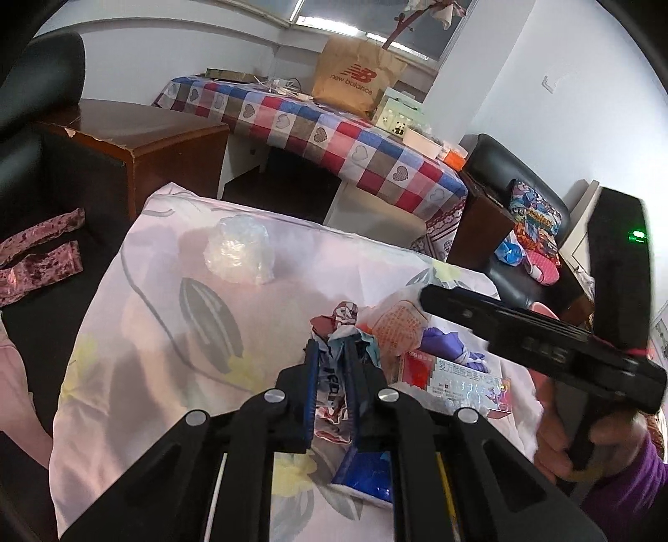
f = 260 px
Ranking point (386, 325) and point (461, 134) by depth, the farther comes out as point (461, 134).
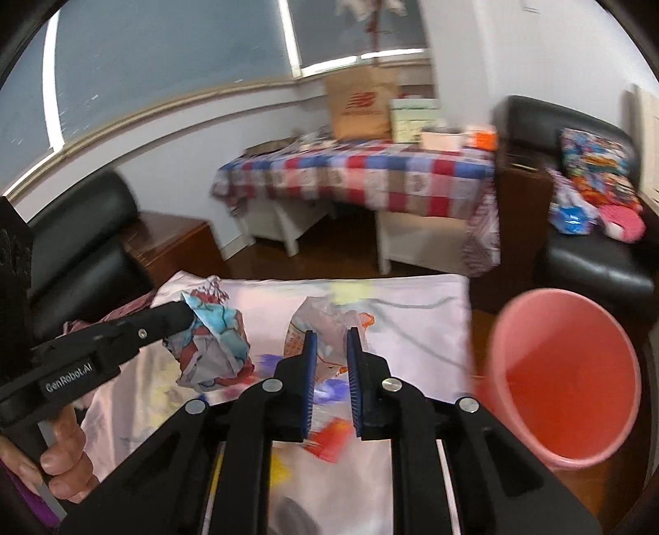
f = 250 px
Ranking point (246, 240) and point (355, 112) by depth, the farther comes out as point (246, 240).
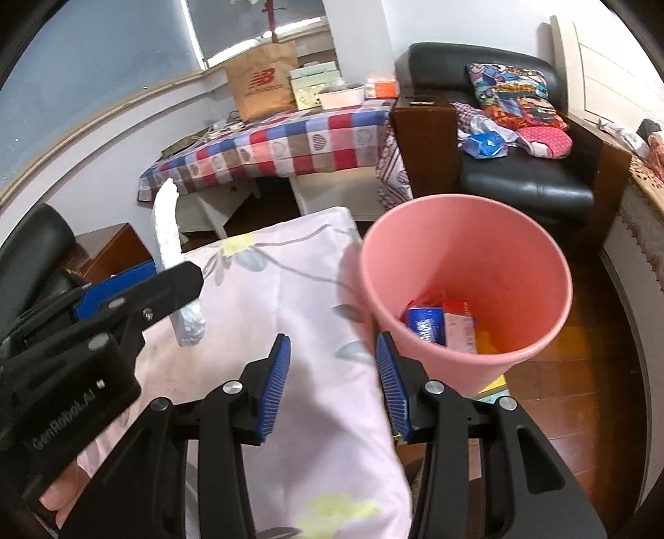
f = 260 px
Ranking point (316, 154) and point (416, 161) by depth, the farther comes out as point (316, 154).
